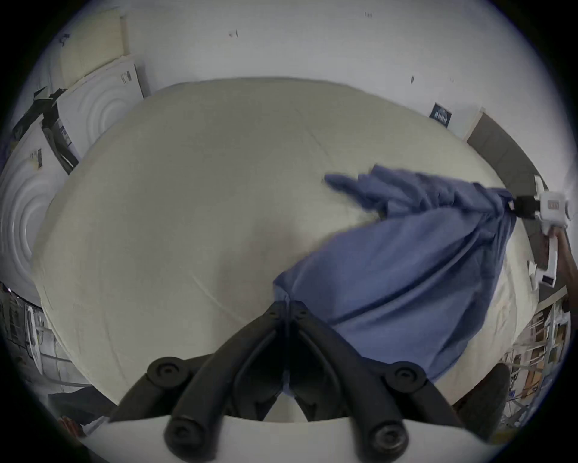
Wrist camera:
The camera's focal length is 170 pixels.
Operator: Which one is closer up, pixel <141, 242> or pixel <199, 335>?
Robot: Looking at pixel <141, 242> and pixel <199, 335>, the camera sits closer to pixel <199, 335>.
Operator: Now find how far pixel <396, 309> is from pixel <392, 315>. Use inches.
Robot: distance from pixel <392, 315> to pixel <396, 309> is roughly 0.3in
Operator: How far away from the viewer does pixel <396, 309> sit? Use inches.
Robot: From the viewpoint of this photo, pixel <396, 309> is 5.9in away.
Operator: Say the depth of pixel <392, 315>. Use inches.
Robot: From where the picture was taken, pixel <392, 315> is about 5.9in away.
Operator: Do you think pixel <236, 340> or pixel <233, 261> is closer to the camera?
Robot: Out of pixel <236, 340> and pixel <233, 261>, closest to the camera is pixel <236, 340>.
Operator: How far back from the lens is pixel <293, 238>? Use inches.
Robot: The photo places pixel <293, 238> at a depth of 7.2in.
